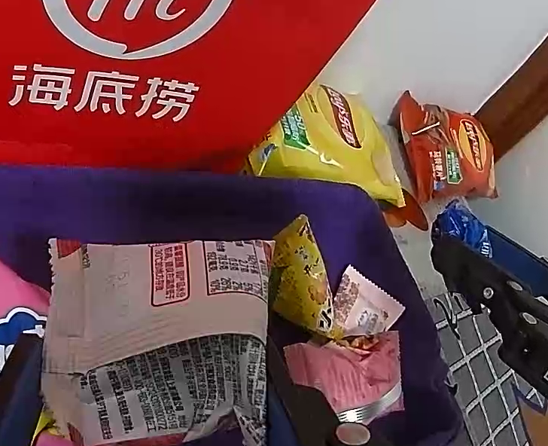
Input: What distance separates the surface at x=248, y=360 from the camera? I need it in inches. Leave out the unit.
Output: 4.2
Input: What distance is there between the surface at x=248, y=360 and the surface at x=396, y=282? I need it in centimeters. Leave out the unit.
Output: 26.0
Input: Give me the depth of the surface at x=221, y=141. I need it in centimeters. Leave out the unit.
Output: 27.1
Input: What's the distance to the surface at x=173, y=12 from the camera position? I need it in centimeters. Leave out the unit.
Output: 18.4
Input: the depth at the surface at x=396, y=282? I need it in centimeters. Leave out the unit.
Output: 34.5
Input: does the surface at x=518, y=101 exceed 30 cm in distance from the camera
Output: Yes.
